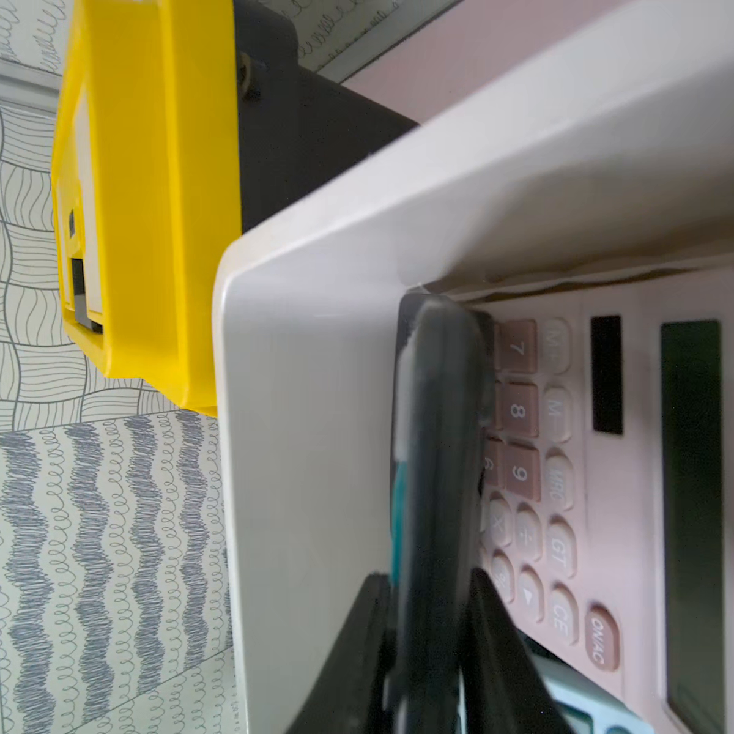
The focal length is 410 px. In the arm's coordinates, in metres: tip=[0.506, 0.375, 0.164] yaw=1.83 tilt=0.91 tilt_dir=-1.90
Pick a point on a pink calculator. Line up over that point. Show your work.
Pink calculator: pixel (601, 477)
Going straight down, the gripper lands at: (546, 527)
Error right in the image: about 0.018 m
Error up in the image: about 0.020 m
Image right, in the arm's axes = (cos(yaw), sin(yaw)) = (cos(1.83), sin(1.83)) = (-0.256, 0.967)
Image up, in the arm's axes = (-sin(yaw), cos(yaw)) = (-0.967, -0.256)
Move = error right * image right + error up * image up = 0.018 * (-0.256, 0.967) + 0.020 * (-0.967, -0.256) = (-0.024, 0.012) m
New position = tip + move = (0.506, 0.375) + (-0.024, 0.012) = (0.482, 0.387) m
Length of the move = sqrt((-0.024)^2 + 0.012^2) = 0.027 m
Lined up before the move (within 0.02 m)? 0.027 >= 0.02, so no
